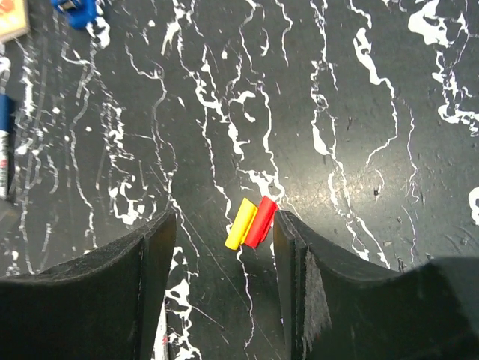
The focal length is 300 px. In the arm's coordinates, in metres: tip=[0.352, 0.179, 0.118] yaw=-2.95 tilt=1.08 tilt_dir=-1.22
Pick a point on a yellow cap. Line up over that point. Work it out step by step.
Yellow cap: pixel (247, 213)
Where the gripper would land: (258, 223)
Offset right in the picture ≈ -0.009 m
Offset up in the picture ≈ 0.008 m
Picture right, in the arm's axes = (cos(yaw), sin(yaw)) = (cos(-2.95), sin(-2.95)) = (-0.982, -0.190)
Picture up, in the arm's axes = (-sin(yaw), cos(yaw)) = (0.190, -0.982)
Move = offset right · picture right + offset up · picture up = -0.009 · (-0.982, -0.190) + 0.008 · (0.190, -0.982) = (0.010, -0.006) m
Target = tip + move = (0.352, 0.179) + (0.010, -0.006) = (0.362, 0.173) m
Distance to move = √(0.010² + (-0.006)²) = 0.012 m
Lined up before the move (within 0.02 m)? 0.012 < 0.02, so yes
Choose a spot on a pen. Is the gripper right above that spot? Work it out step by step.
Pen: pixel (5, 123)
Where the gripper would land: (258, 223)
Offset right in the picture ≈ -0.274 m
Offset up in the picture ≈ 0.108 m
Picture right, in the arm's axes = (cos(yaw), sin(yaw)) = (cos(-2.95), sin(-2.95)) = (-0.982, -0.190)
Picture up, in the arm's axes = (-sin(yaw), cos(yaw)) = (0.190, -0.982)
Move = offset right · picture right + offset up · picture up = -0.274 · (-0.982, -0.190) + 0.108 · (0.190, -0.982) = (0.290, -0.054) m
Target = tip + move = (0.352, 0.179) + (0.290, -0.054) = (0.642, 0.125) m
Distance to move = √(0.290² + (-0.054)²) = 0.295 m
Lined up (within 0.02 m)? 0.295 ≥ 0.02, so no
